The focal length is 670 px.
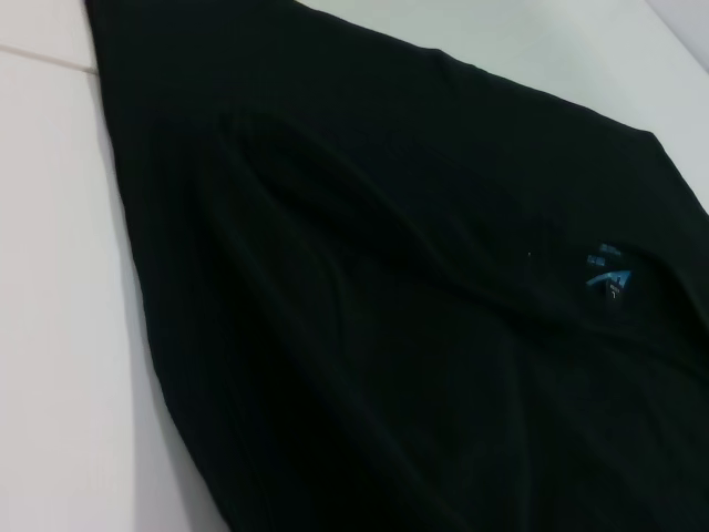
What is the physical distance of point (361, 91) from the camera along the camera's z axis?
404 mm

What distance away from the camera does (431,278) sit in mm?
323

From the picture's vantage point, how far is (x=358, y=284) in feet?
0.979

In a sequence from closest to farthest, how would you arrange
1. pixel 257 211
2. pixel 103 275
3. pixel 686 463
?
1. pixel 103 275
2. pixel 257 211
3. pixel 686 463

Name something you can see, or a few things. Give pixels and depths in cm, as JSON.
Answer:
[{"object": "shirt", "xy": [388, 334], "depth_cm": 28.8}]

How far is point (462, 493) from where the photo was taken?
25.1 centimetres

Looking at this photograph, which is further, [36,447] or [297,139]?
[297,139]

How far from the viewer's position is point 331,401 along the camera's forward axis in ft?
0.778

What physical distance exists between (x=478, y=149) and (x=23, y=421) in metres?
0.324

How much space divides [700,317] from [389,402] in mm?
280

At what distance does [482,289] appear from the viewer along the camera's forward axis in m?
0.335

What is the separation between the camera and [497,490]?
0.859 feet

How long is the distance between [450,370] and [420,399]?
0.081 ft

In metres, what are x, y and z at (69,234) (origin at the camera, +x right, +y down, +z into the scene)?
(-0.095, -0.012, 0.233)

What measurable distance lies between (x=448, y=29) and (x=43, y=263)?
40.9 cm

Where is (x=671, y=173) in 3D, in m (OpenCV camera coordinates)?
(0.282, -0.084, 0.593)

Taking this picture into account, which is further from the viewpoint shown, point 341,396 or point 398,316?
point 398,316

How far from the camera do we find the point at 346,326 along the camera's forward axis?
0.273m
